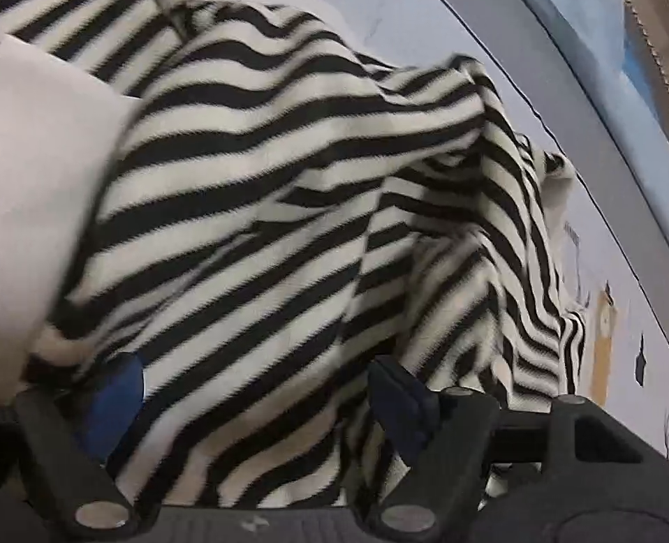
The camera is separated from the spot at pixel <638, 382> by 0.523 meters.
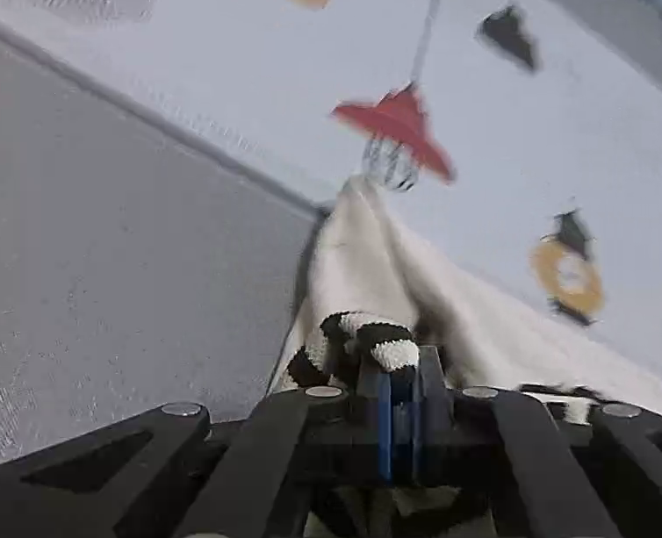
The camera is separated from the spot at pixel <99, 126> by 0.273 meters.
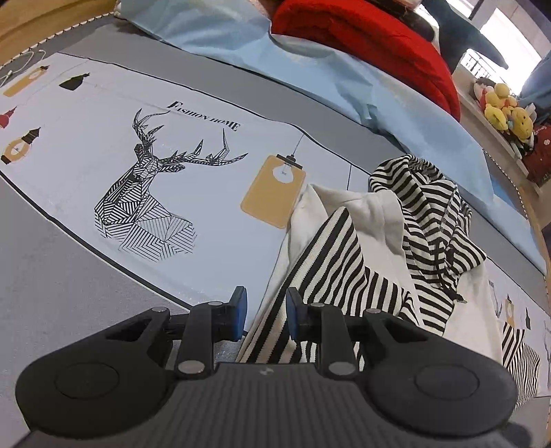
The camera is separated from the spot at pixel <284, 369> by 0.060 meters.
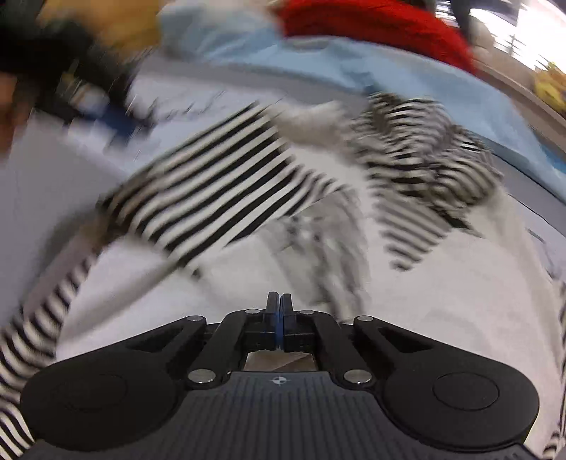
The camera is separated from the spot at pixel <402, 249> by 0.241 meters.
